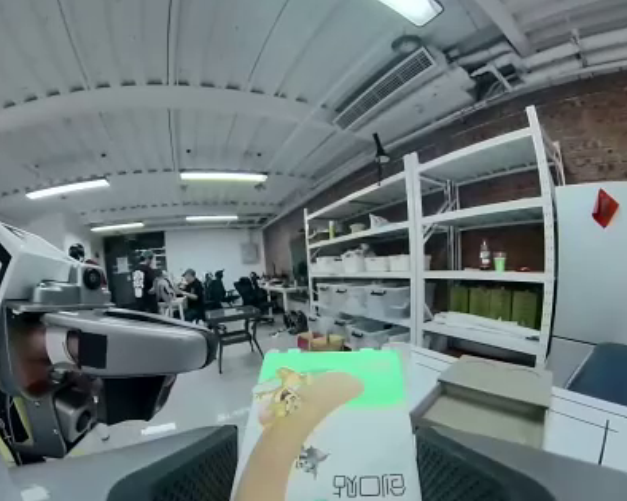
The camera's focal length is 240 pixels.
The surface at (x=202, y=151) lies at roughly 131.0 in from the camera.
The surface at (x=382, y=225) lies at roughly 90.5 in from the camera.
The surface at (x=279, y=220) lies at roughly 240.8 in from the camera.
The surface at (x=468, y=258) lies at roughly 79.9 in from the camera.
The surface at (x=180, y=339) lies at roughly 4.8 in from the camera.
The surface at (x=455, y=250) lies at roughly 82.9 in from the camera.
